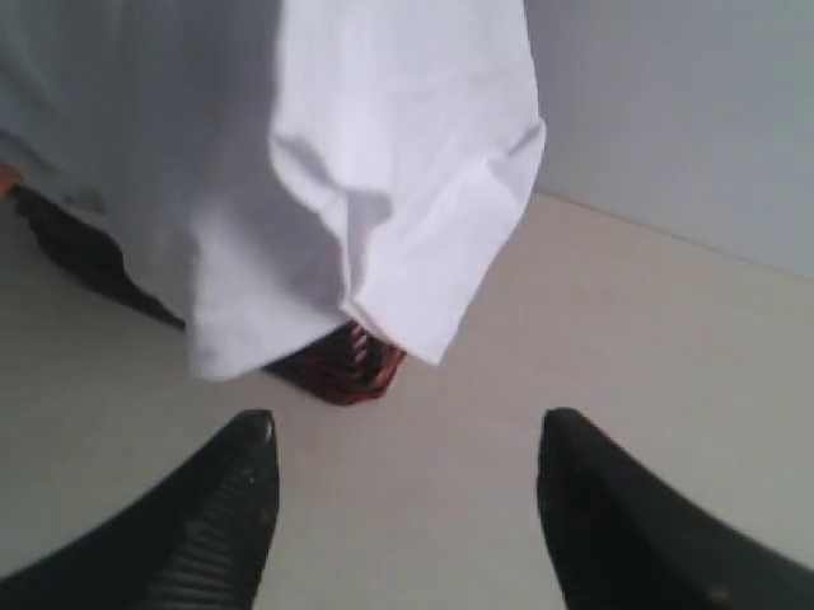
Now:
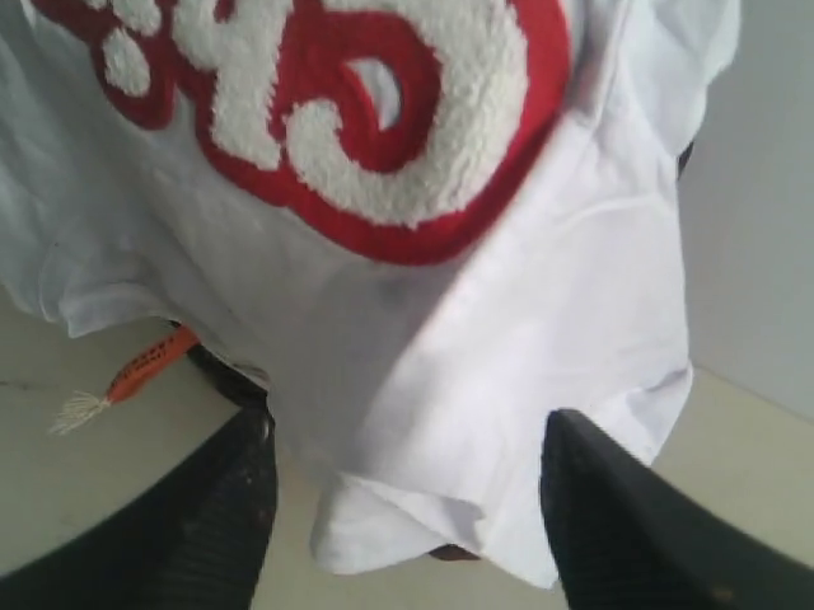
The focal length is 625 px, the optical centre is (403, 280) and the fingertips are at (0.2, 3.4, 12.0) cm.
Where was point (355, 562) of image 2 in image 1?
[233, 360]
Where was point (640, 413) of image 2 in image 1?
[501, 176]
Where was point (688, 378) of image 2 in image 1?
[542, 135]
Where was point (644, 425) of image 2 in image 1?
[506, 186]
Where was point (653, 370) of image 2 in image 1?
[510, 124]
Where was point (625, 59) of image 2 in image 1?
out of view
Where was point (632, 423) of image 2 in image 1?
[496, 185]
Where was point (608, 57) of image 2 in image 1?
out of view
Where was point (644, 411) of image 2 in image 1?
[505, 173]
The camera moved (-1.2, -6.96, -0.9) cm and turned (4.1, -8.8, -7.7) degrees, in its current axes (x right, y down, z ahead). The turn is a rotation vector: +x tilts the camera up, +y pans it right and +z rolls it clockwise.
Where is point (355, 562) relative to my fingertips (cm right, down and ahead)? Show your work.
Match in image 1: (233, 360)
Lens distortion: small
Without the rotation = (233, 360) rotated by (-4.1, 8.8, 7.7) degrees = (319, 386)
Disparity in y = 386 - 562 = -176 px
Pixels from centre = 386 - 280 = 106 px
Depth = (focal length * move down - pixels from centre * move ahead) / disparity = (625 * (-6.96) - 106 * (-0.9)) / (-176) = (-4350 - (-95.4)) / (-176) = -4254.6 / (-176) = 24.2 cm
Right of the camera = (x - centre x) * depth / focal length = (355 - 403) * 24.2 / 625 = -1.9 cm
Down from the camera = (y - centre y) * depth / focal length = (562 - 280) * 24.2 / 625 = 10.9 cm
From the fingertips = (right, down, depth) - fingertips = (-1.9, 10.9, 24.2) - (0.2, 3.4, 12.0) = (-2.1, 7.5, 12.2) cm
Is that point where the fingertips would close? no
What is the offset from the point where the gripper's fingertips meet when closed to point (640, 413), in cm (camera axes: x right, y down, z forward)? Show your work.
Match in image 1: (501, 176)
Lens distortion: small
Without the rotation = (501, 176) rotated by (-4.1, 8.8, 7.7) degrees = (612, 239)
Disparity in y = 239 - 413 = -174 px
Pixels from centre = 239 - 280 = -41 px
Depth = (focal length * move down - pixels from centre * move ahead) / disparity = (625 * (-6.96) - (-41) * (-0.9)) / (-174) = (-4350 - 36.9) / (-174) = -4386.9 / (-174) = 25.2 cm
Right of the camera: about 9.4 cm
Down from the camera: about 5.3 cm
From the fingertips = (right, down, depth) - fingertips = (9.4, 5.3, 25.2) - (0.2, 3.4, 12.0) = (9.2, 1.9, 13.2) cm
Is that point where the fingertips would close? no
